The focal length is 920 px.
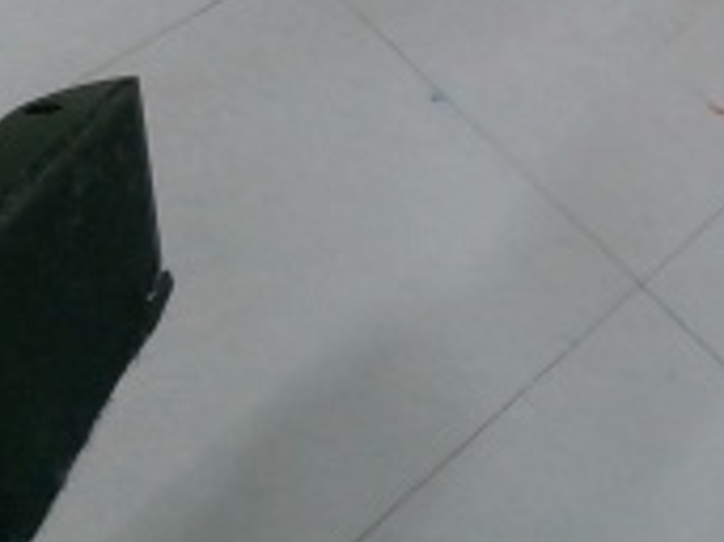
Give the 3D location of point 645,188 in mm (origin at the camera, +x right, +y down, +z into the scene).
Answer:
(50, -15, 158)

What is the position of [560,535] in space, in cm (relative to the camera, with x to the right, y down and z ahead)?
(2.9, 3.8, 13.3)

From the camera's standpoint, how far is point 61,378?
8.6 centimetres

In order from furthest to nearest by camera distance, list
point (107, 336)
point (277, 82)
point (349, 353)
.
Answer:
point (277, 82) → point (349, 353) → point (107, 336)

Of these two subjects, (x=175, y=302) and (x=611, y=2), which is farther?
(x=611, y=2)

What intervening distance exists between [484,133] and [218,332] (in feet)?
0.191

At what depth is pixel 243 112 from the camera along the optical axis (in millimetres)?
163

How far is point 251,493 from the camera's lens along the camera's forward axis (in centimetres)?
13.5

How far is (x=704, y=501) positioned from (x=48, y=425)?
0.313ft

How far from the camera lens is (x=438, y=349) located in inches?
5.71

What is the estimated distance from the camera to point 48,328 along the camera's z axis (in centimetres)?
8.3

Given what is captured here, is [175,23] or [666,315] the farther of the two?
[175,23]

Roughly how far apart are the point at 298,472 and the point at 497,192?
0.188ft

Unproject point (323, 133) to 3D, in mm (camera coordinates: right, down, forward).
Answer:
(-6, -24, 162)

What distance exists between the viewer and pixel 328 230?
154 millimetres

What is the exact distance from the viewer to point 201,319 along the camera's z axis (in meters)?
0.147

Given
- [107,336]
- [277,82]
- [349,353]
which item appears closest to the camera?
[107,336]

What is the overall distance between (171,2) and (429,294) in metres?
0.076

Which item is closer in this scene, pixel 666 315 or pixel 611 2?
pixel 666 315

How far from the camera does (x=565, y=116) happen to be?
0.164m

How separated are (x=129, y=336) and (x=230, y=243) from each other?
55mm

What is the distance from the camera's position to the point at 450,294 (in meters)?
0.149

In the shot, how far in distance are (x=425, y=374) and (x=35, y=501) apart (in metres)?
0.071
